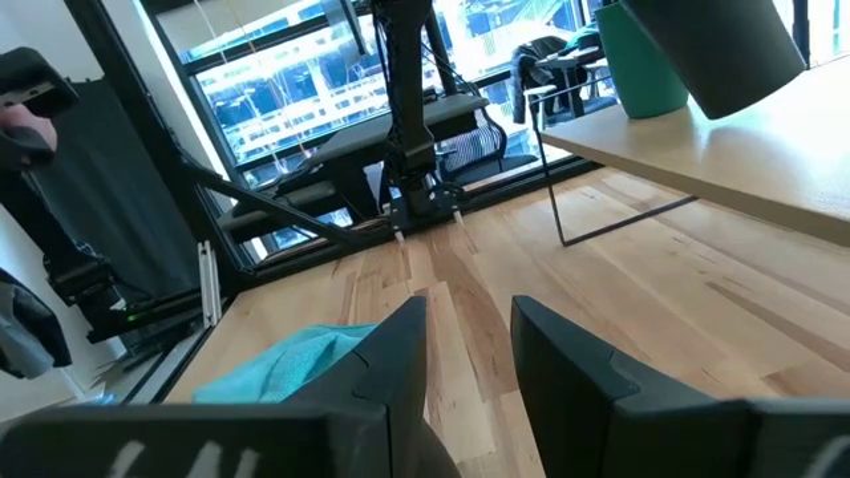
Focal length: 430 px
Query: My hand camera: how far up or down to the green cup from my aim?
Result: 4.8 cm up
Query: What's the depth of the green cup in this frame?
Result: 38.2 cm
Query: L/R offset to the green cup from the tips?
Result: 18.4 cm to the right
